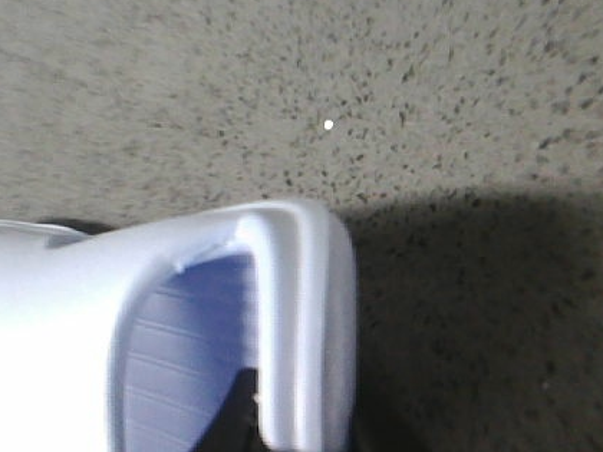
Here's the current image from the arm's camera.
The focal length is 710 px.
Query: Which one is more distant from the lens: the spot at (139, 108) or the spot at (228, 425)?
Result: spot at (139, 108)
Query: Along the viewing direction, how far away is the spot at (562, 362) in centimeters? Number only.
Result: 16.5
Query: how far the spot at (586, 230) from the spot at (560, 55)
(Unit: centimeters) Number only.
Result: 4.7
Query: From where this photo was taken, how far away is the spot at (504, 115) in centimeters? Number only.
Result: 18.9
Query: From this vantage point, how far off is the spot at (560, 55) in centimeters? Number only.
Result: 18.3
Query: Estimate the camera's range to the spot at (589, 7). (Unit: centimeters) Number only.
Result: 18.1
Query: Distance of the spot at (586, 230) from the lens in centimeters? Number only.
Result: 16.8
